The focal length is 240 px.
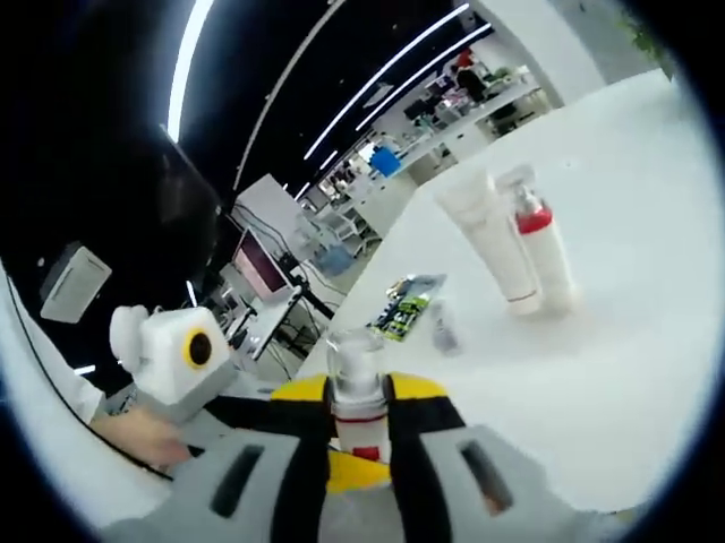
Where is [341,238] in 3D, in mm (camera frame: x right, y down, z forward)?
(-301, -510, 3801)

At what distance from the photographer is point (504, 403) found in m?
0.183

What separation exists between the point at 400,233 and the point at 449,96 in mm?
4417

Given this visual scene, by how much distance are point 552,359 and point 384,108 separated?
5.896 metres

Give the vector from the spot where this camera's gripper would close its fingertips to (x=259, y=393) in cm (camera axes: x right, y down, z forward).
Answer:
(-8.7, 3.9, 2.4)

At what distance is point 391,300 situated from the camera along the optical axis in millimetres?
527

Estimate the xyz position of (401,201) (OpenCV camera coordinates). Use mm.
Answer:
(498, -820, 2762)

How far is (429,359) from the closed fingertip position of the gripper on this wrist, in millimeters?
222

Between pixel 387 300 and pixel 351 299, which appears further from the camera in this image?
pixel 351 299

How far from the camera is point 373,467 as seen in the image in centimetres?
9.4

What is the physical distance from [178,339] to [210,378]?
0.038 meters

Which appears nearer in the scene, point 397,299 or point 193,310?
point 193,310

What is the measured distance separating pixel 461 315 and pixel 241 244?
28.16 inches

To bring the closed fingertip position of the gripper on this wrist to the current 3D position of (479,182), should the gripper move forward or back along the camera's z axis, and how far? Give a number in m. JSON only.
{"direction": "forward", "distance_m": 0.055}

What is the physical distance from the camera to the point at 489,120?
7.200 feet

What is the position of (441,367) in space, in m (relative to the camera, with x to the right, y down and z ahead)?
(0.110, 0.132, 0.290)

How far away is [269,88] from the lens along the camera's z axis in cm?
219.7

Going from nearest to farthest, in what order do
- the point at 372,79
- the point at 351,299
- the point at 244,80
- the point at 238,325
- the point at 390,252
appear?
the point at 351,299, the point at 390,252, the point at 238,325, the point at 244,80, the point at 372,79

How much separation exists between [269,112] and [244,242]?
329.9 centimetres

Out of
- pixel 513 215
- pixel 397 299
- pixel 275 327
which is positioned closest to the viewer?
pixel 513 215

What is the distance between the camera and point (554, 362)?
0.168m

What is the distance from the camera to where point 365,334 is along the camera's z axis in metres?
0.110

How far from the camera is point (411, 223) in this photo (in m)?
0.837

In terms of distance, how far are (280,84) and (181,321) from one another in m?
3.255

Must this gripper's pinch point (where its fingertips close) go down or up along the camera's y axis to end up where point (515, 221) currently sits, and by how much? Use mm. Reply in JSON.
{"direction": "up", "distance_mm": 101}

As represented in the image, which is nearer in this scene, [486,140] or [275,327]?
[275,327]

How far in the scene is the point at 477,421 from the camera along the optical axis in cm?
19.0
